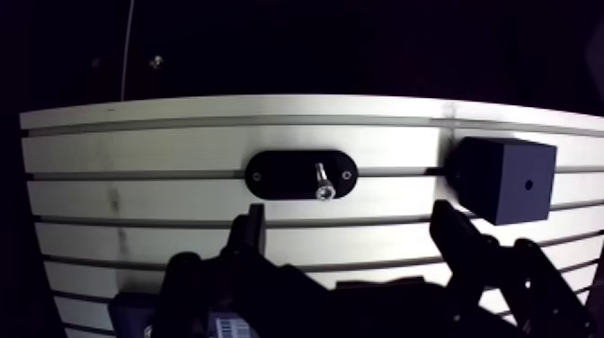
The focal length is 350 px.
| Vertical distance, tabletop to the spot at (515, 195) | 73 mm |
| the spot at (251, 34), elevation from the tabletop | 0 mm |
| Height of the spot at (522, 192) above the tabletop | 73 mm |
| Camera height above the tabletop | 322 mm |
